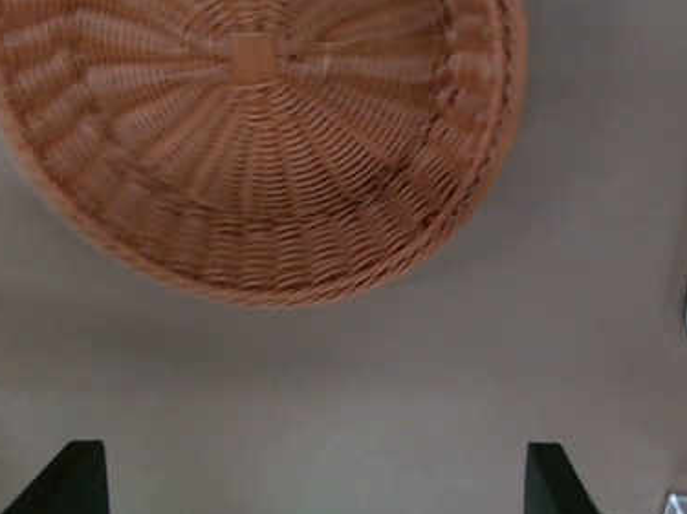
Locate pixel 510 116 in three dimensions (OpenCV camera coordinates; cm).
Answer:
(8.8, -7.4, 36.5)

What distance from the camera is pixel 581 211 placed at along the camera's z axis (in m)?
0.452

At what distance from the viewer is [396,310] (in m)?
0.503

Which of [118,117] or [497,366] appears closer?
[118,117]

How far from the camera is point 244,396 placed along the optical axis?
1.828 ft

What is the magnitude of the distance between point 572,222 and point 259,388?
0.868 feet

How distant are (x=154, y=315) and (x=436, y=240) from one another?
0.231m

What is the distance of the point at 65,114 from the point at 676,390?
0.459 metres

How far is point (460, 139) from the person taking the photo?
39.6 centimetres

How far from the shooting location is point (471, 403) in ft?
1.772

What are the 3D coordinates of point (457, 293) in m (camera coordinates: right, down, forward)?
(0.079, 0.025, 0.492)

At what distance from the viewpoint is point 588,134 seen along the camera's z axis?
425 millimetres

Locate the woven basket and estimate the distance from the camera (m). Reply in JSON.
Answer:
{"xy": [251, 52], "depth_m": 0.410}

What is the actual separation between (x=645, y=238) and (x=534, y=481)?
1.191ft

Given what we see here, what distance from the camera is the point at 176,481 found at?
0.612 meters

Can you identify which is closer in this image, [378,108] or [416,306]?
[378,108]

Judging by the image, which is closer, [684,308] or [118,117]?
[118,117]

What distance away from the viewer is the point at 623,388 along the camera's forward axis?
520mm
